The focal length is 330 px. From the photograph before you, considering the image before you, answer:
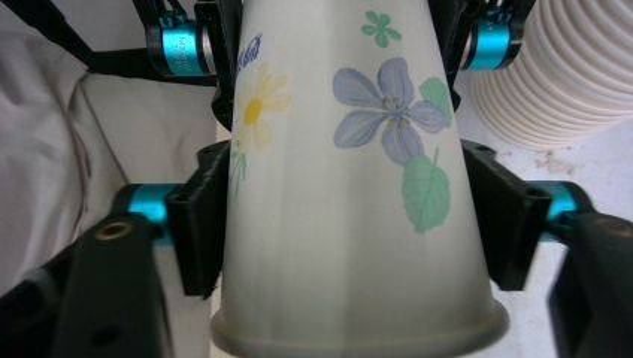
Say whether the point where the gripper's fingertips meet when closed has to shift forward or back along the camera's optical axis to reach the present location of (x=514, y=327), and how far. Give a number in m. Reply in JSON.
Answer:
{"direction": "forward", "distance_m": 0.047}

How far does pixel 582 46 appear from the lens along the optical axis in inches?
4.48

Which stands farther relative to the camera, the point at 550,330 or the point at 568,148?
the point at 568,148

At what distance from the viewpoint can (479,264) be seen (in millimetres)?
63

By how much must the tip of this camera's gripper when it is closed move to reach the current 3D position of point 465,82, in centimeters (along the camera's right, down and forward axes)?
(7.8, -6.3, 7.6)

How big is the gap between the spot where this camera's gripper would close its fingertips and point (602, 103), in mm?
112

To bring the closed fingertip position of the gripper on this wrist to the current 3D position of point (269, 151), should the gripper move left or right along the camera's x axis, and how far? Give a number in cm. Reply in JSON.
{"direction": "left", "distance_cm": 1.7}

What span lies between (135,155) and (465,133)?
30.9 cm

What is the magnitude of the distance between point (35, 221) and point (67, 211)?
0.024 m

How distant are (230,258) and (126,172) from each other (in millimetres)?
322

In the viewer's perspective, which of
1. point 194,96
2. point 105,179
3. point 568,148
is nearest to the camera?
point 568,148

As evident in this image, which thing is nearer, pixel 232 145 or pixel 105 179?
pixel 232 145

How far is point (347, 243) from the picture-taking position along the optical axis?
54 millimetres

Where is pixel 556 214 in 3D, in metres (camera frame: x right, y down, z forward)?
(0.051, 0.008, 0.069)

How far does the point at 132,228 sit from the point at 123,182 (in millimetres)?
313

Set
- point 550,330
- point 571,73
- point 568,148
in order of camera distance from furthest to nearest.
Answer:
point 568,148, point 550,330, point 571,73

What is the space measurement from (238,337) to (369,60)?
2.21 inches

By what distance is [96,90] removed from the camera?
353 millimetres

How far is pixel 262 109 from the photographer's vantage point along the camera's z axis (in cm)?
6.3

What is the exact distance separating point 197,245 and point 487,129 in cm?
17.2

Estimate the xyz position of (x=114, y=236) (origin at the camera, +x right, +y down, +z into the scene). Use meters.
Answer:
(-0.039, 0.011, 0.063)

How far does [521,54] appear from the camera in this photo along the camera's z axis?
140 millimetres

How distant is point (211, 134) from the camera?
1.072 feet

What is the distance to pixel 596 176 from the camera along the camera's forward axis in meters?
0.174

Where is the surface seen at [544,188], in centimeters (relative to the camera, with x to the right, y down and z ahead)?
(5.3, 0.2, 7.4)

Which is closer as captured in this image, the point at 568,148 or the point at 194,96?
the point at 568,148

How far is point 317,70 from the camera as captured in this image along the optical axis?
2.39 inches
